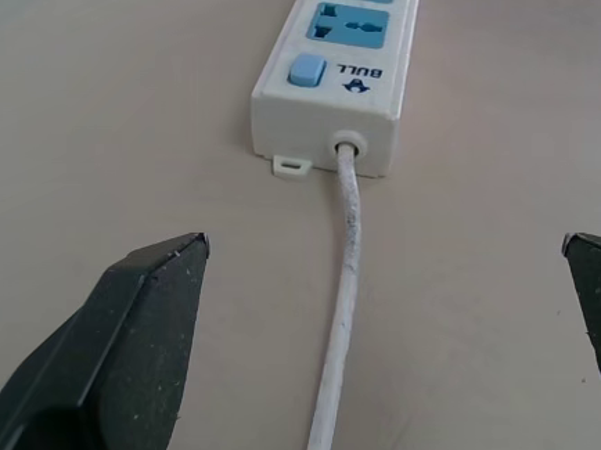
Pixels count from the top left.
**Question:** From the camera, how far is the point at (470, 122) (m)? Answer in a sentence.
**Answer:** The point at (470, 122) sits about 0.249 meters away.

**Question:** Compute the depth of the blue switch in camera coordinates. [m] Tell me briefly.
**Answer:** Roughly 0.208 meters from the viewpoint.

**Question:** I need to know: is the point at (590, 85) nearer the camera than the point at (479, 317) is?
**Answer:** No.

